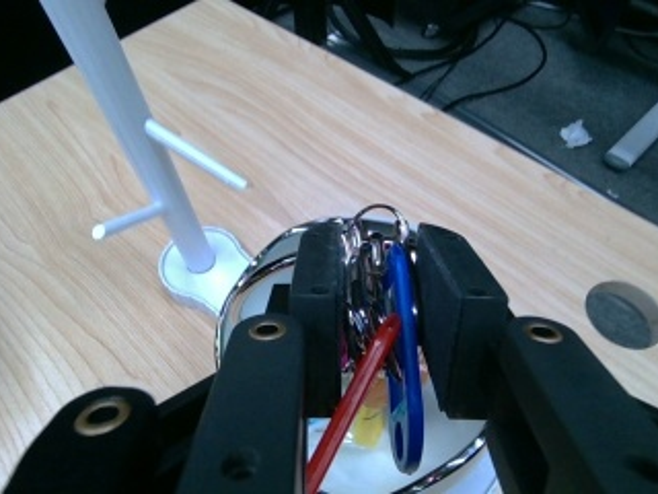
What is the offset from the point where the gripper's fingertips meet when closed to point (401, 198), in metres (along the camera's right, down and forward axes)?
(0.046, -0.045, 0.242)

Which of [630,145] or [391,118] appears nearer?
[391,118]

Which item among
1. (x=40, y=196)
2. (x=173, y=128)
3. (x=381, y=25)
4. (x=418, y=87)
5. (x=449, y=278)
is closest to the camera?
(x=449, y=278)

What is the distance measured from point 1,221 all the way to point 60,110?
0.133m

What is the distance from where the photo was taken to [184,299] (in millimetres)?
306

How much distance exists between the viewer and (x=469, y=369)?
0.076 meters

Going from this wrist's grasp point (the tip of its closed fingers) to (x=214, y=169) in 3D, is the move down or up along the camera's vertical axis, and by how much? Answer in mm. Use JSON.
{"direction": "up", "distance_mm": 45}

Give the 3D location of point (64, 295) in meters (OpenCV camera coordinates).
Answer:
(-0.189, 0.035, 0.325)

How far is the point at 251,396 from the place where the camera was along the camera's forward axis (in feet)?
0.188

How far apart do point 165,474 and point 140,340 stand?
263mm

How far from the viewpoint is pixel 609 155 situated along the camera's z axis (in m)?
1.184

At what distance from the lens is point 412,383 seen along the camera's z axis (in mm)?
87

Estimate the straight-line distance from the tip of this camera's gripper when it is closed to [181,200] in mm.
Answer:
179

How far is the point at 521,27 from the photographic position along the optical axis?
1554mm

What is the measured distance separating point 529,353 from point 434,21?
1626mm

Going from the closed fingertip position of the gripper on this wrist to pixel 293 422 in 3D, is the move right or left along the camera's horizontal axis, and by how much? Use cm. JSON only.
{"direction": "left", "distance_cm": 1.7}

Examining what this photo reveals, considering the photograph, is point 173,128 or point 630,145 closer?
point 173,128

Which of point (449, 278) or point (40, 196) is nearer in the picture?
point (449, 278)

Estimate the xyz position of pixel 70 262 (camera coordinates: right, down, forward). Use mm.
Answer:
(-193, 12, 340)

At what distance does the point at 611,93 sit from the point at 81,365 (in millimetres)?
1581

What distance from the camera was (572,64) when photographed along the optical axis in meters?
1.431

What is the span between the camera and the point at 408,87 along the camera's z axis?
1418 mm

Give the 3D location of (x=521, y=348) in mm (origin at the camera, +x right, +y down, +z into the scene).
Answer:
(28, 15, 64)

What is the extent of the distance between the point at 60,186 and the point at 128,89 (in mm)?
233

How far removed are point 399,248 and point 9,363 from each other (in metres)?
0.309

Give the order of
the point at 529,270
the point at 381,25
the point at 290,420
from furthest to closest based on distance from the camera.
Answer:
the point at 381,25, the point at 529,270, the point at 290,420

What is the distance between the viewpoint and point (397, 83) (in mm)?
1428
